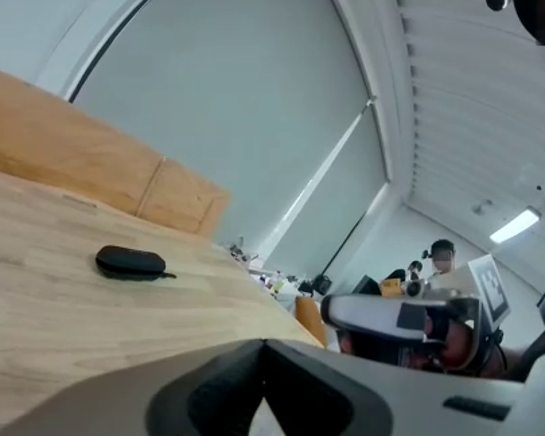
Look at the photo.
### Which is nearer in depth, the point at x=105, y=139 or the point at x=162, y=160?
point at x=105, y=139

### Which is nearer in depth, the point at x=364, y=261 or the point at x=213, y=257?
point at x=213, y=257

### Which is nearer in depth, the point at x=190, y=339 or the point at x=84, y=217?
point at x=190, y=339

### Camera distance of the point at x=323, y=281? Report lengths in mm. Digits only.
2880

